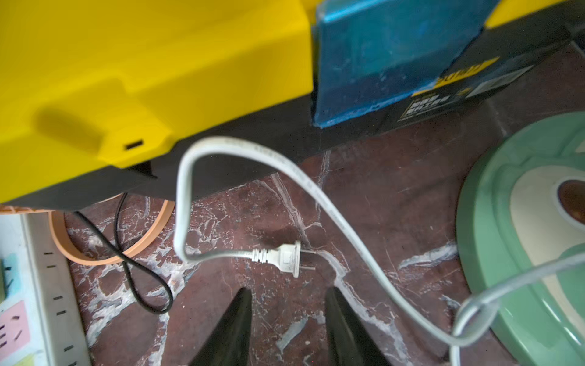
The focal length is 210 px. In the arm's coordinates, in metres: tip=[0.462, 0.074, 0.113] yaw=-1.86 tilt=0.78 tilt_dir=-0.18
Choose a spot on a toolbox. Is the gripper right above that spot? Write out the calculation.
Toolbox: at (152, 72)
Going straight down, the gripper lands at: (300, 275)
Gap right in the image ≈ -0.032 m
Gap up in the image ≈ 0.063 m
Image right, in the arm's axes = (cos(yaw), sin(yaw)) = (cos(-1.86), sin(-1.86)) = (-0.285, -0.958)
Image up, in the arm's axes = (-sin(yaw), cos(yaw)) = (0.958, -0.285)
Move = gap right × image right + gap up × image up = -0.032 × (-0.285, -0.958) + 0.063 × (0.958, -0.285) = (0.069, 0.013) m
New position = tip + move = (0.462, 0.074) + (0.069, 0.013) = (0.531, 0.087) m
Length of the move = √(0.069² + 0.013²) = 0.070 m
Lined up (within 0.02 m)? 0.070 ≥ 0.02, so no
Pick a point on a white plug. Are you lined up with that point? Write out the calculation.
White plug: at (285, 255)
Going straight down, the gripper lands at: (300, 275)
Gap right in the image ≈ -0.012 m
Gap up in the image ≈ 0.016 m
Image right, in the arm's axes = (cos(yaw), sin(yaw)) = (cos(-1.86), sin(-1.86)) = (-0.285, -0.958)
Image up, in the arm's axes = (-sin(yaw), cos(yaw)) = (0.958, -0.285)
Move = gap right × image right + gap up × image up = -0.012 × (-0.285, -0.958) + 0.016 × (0.958, -0.285) = (0.019, 0.007) m
New position = tip + move = (0.462, 0.074) + (0.019, 0.007) = (0.481, 0.081) m
Length of the move = √(0.019² + 0.007²) = 0.02025 m
Lined up (within 0.02 m)? 0.02025 ≥ 0.02, so no
